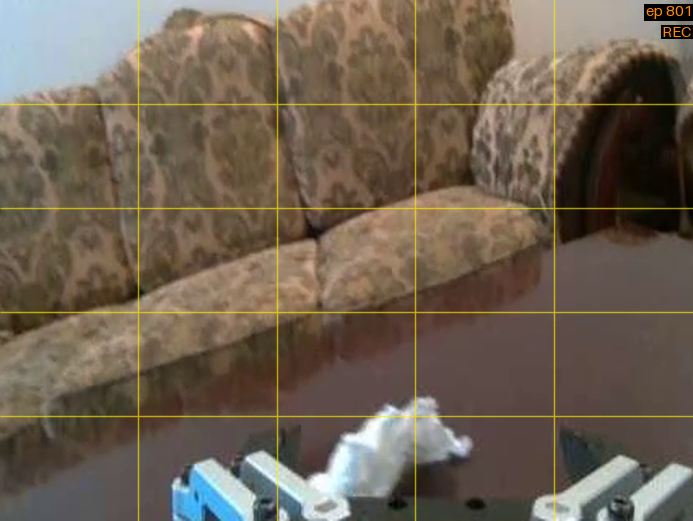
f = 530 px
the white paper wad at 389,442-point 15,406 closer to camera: The white paper wad at 389,442.
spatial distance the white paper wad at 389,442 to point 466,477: 2.4 inches.
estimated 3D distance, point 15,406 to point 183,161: 27.2 inches.
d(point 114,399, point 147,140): 30.0 inches.
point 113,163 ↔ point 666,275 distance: 59.7 inches.
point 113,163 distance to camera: 64.3 inches.
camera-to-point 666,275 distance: 22.0 inches.
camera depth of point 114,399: 40.8 inches.
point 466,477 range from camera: 15.1 inches.
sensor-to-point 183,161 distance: 63.6 inches.
